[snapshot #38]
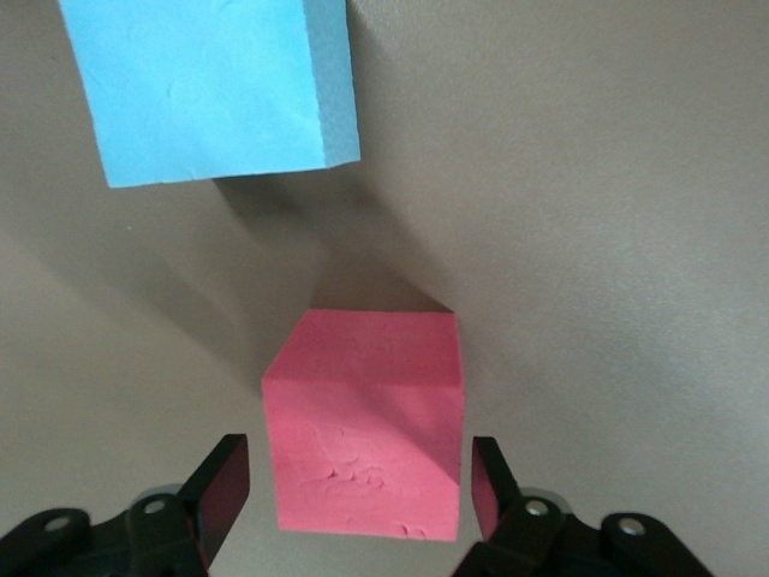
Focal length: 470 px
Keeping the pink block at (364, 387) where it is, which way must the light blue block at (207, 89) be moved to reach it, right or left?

right

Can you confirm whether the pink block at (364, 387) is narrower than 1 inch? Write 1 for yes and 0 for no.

0

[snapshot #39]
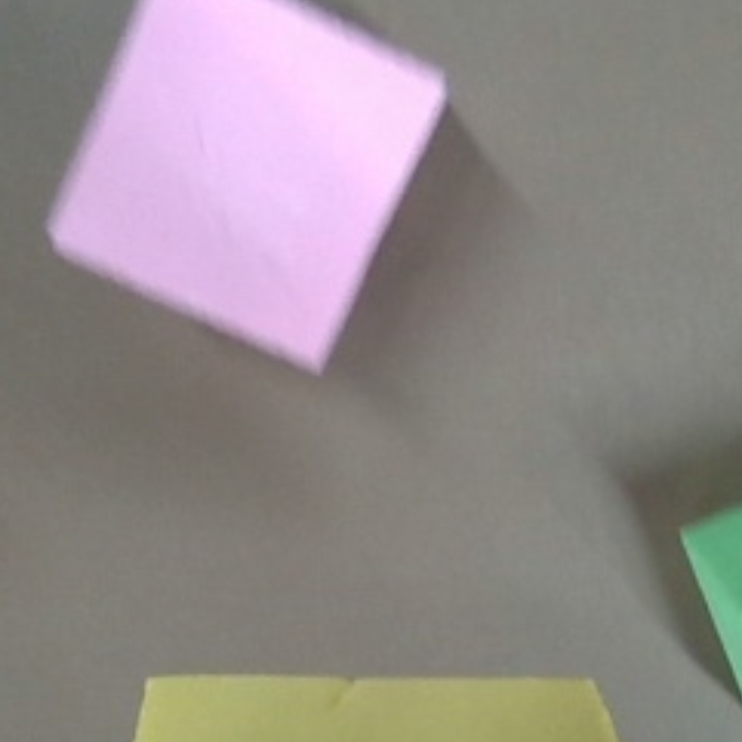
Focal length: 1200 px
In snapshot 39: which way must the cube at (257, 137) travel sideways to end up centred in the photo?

right

